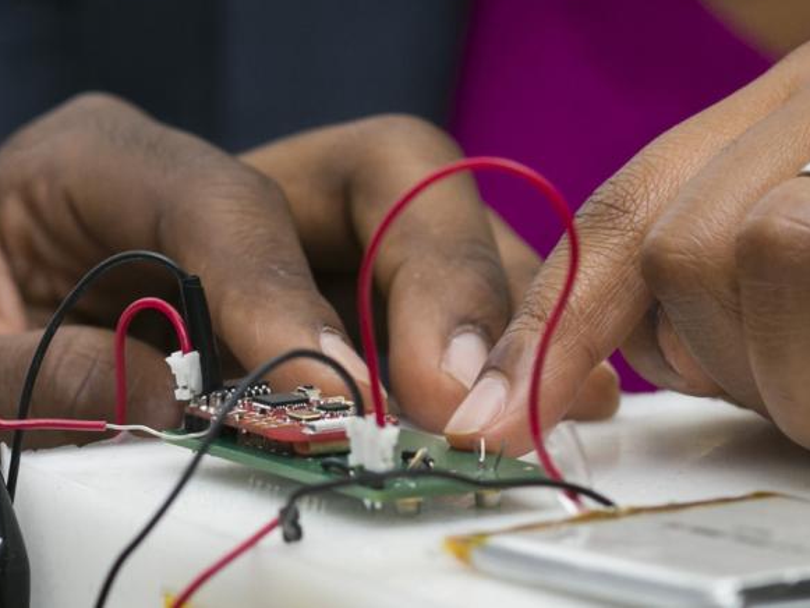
Range to the red wire near [549, 320]?
0.407 m or so.
Range to the green circuit board?
0.366 m or so.
Range to the point at [809, 246]?
0.386 m or so.
Range to the black wire near [53, 332]?
0.439 m or so.
Range to the point at [761, 243]?
0.388 m or so.
Range to the point at [343, 233]?
0.567 m or so.
Report the depth value at the point at [430, 269].
About 0.501 m from the camera.
